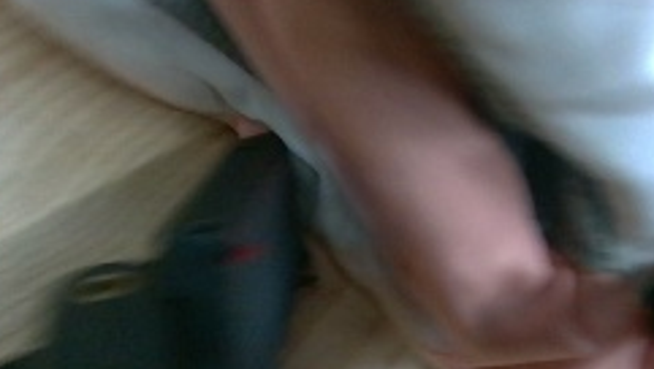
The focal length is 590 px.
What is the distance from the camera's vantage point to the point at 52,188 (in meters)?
0.100

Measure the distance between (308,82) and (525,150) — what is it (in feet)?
0.090

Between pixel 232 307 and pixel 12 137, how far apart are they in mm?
54

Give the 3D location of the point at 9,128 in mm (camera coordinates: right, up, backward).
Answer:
(-50, 9, -100)

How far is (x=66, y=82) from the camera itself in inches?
4.11

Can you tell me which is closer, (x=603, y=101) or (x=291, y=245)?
(x=603, y=101)

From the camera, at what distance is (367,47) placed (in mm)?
66

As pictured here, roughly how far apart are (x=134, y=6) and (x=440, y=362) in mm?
70

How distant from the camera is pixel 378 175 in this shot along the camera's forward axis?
0.071m

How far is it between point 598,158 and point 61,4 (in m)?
0.075

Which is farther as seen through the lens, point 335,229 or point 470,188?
point 335,229

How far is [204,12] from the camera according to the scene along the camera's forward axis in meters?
0.085

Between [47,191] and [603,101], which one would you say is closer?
[603,101]

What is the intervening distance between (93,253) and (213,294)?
4.0 centimetres

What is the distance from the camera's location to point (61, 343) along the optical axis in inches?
2.45

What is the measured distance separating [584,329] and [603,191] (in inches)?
0.77

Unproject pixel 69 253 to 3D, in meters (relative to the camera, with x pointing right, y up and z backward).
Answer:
(-0.040, -0.011, -0.098)

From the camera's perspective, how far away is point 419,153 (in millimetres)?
68

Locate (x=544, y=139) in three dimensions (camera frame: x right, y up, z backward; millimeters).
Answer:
(25, 5, -66)

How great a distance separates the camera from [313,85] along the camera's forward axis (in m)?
0.070

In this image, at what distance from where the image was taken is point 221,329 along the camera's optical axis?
6.9 cm
